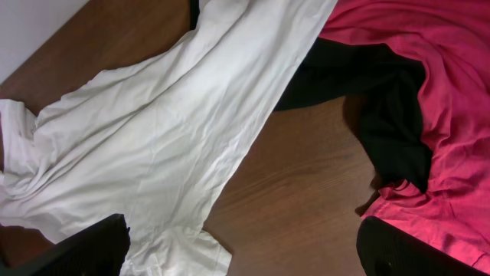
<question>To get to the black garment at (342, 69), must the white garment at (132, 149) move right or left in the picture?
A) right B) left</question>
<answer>A) right</answer>
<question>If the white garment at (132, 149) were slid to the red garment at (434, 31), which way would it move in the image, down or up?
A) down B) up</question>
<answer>B) up</answer>
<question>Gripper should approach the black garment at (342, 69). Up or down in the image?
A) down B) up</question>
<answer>B) up</answer>
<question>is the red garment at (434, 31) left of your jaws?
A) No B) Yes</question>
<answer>A) No</answer>
